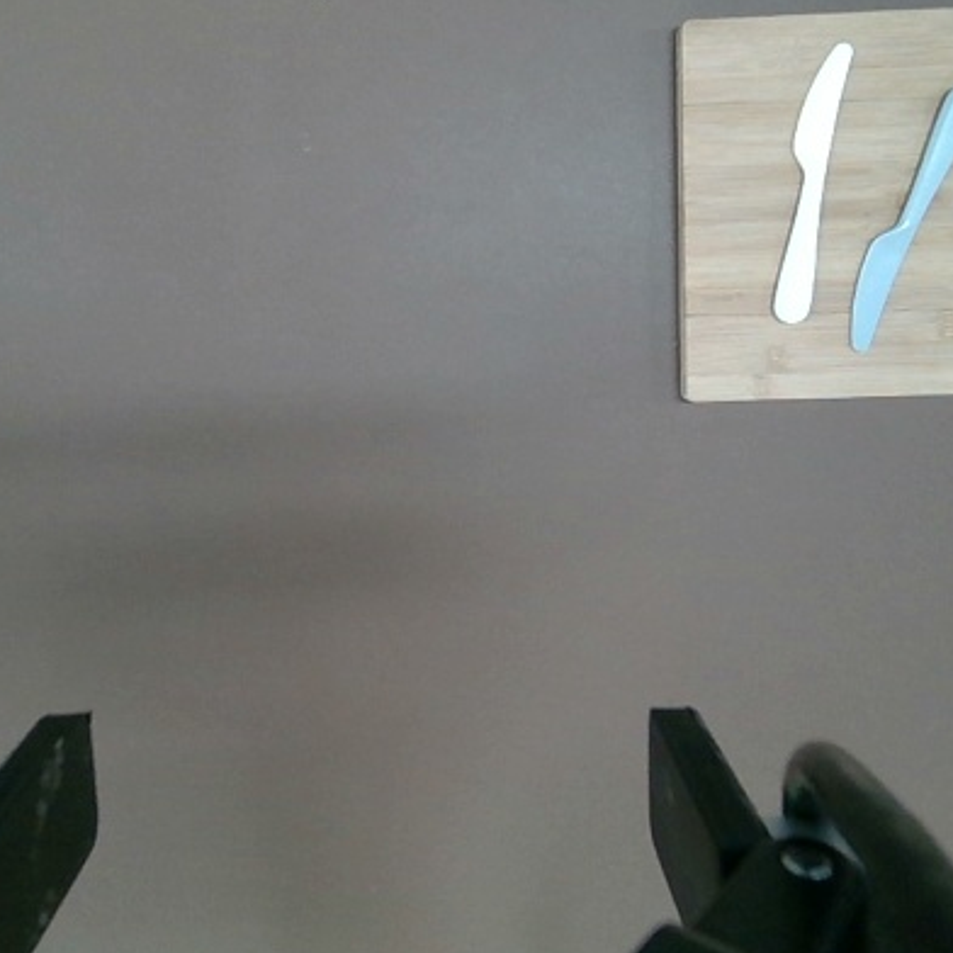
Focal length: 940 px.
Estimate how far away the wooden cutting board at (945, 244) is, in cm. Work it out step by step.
Real size ≈ 23.7 cm
Opposite edges: (938, 10), (950, 392)
Size in the image = √((950 − 938)² + (392 − 10)²) = 382 px
Distance from the camera = focal length × real size / size in the image = 940 × 23.7 / 382 = 58.3 cm
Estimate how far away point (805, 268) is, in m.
0.588
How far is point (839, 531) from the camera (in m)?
0.618
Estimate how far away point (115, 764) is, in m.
0.660
